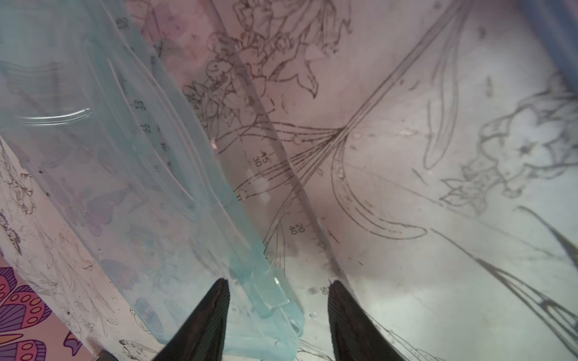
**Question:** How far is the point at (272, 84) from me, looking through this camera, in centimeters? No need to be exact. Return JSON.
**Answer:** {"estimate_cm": 8}

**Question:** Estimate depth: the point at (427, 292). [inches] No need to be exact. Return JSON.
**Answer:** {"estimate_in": 4}

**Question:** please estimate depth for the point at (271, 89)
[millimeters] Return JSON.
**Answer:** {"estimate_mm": 83}

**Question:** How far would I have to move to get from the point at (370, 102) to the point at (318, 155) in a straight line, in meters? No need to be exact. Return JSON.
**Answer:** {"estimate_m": 0.03}

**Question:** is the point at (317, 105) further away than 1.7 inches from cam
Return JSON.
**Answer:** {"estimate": true}

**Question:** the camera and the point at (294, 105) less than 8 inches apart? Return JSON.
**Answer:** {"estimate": true}

